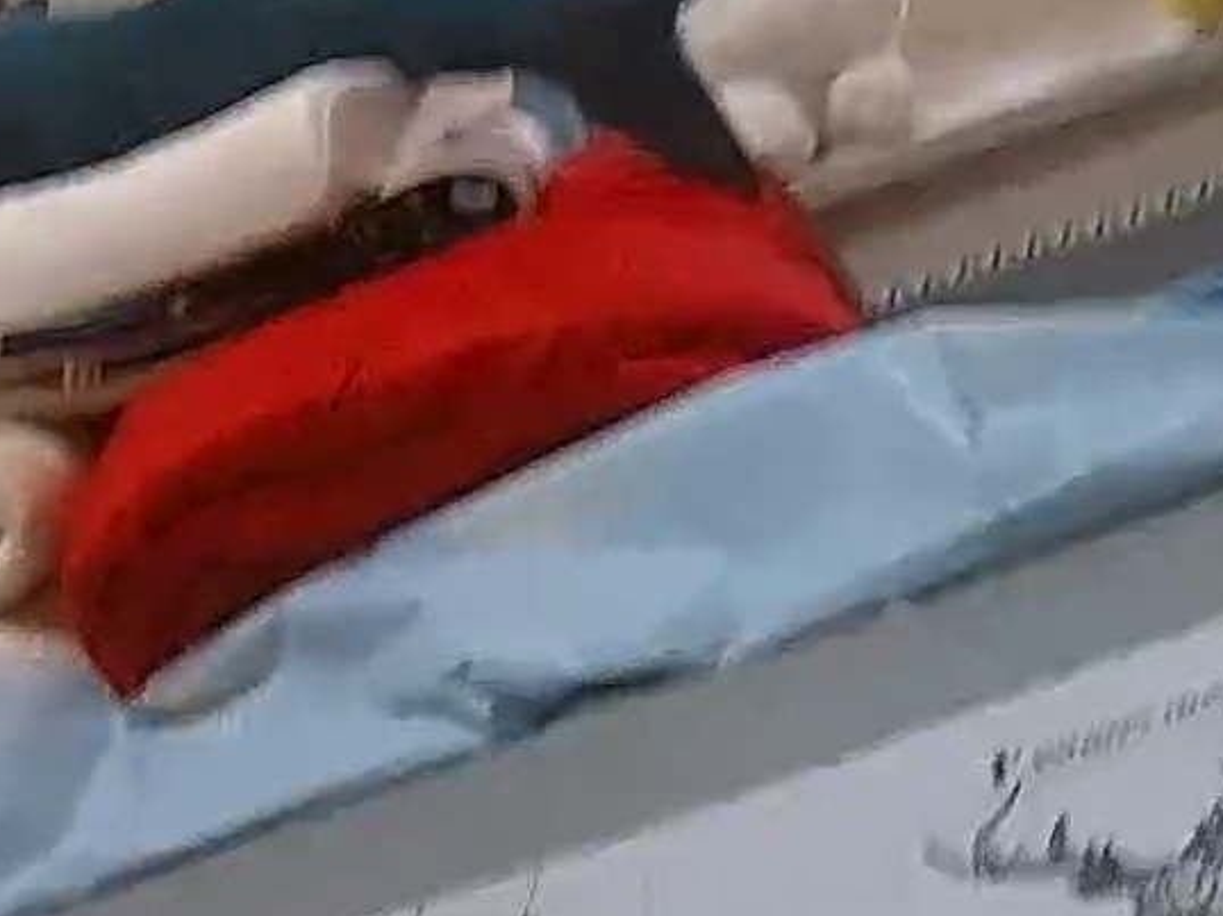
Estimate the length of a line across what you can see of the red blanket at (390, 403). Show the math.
Actual size ≈ 57.6 cm
Opposite edges: (65, 568), (789, 202)
Size in pixels = √((789 - 65)² + (568 - 202)²) = 811 px
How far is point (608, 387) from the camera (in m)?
1.04
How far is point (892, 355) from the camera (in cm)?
97.5
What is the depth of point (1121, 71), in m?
1.43
